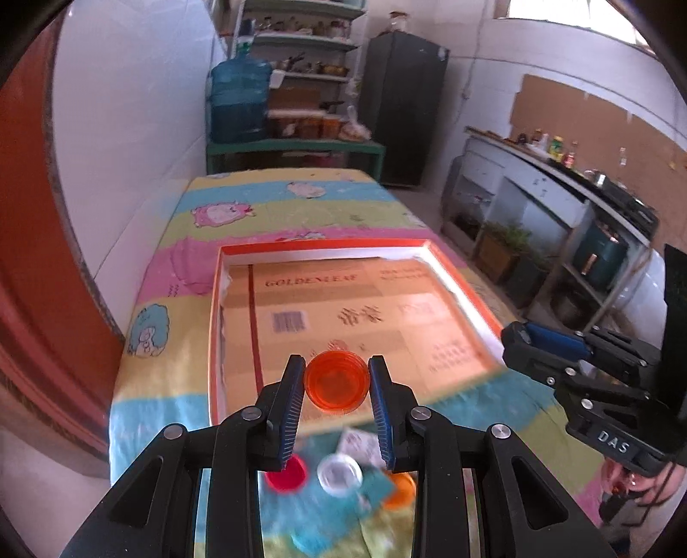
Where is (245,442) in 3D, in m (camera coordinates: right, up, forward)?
(-0.027, -0.044, 0.066)

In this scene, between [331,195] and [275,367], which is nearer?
[275,367]

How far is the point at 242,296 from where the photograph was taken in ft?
0.92

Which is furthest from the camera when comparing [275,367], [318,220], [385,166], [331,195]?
[385,166]

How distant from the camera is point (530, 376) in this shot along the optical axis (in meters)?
0.13

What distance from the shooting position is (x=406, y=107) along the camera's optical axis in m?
1.74

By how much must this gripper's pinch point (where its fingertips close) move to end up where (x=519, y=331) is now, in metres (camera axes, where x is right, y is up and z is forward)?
(0.125, 0.009, 0.020)

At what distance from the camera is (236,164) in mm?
1571

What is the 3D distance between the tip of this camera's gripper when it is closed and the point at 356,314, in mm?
153

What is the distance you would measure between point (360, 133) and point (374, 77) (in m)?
1.16

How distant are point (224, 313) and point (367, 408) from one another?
0.17 meters

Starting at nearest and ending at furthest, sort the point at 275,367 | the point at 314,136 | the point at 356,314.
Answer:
the point at 275,367, the point at 356,314, the point at 314,136

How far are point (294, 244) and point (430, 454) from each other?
300 millimetres

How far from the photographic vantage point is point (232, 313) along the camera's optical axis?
256 mm

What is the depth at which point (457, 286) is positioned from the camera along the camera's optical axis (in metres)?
0.33

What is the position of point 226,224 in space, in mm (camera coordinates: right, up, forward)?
(-188, 118, 408)

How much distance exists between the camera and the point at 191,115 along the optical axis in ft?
1.81

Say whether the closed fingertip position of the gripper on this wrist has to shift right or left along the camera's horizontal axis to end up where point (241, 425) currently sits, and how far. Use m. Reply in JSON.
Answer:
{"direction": "left", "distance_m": 0.031}

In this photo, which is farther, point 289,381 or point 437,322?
point 437,322

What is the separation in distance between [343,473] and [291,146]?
3.760 feet

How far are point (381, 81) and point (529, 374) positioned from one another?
88.15 inches

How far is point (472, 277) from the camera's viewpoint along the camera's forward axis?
1.277 ft

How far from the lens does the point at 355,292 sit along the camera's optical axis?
1.021 feet

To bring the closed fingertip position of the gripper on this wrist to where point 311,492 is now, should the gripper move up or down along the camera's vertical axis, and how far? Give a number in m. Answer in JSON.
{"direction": "down", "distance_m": 0.108}

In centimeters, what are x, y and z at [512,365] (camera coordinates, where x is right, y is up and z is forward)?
(11.3, -4.7, 14.1)

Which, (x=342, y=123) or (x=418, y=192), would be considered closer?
(x=342, y=123)

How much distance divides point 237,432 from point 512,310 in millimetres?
1448
